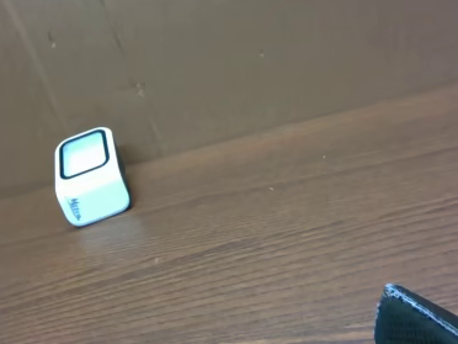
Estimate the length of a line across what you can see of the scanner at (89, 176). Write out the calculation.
True size ≈ 9.4 cm
Edges: (55, 188), (123, 166)
Size in the image = √((123 - 55)² + (188 - 166)²) = 71 px
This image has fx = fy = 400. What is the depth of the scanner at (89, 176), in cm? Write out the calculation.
Distance = focal length × true size / size in the image = 400 × 9.4 / 71 = 53.0 cm
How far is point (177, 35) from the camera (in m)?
0.581
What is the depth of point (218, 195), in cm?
50.5
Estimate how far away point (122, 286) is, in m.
0.408
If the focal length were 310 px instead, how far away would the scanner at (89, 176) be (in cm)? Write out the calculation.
Distance = focal length × true size / size in the image = 310 × 9.4 / 71 = 41.0 cm
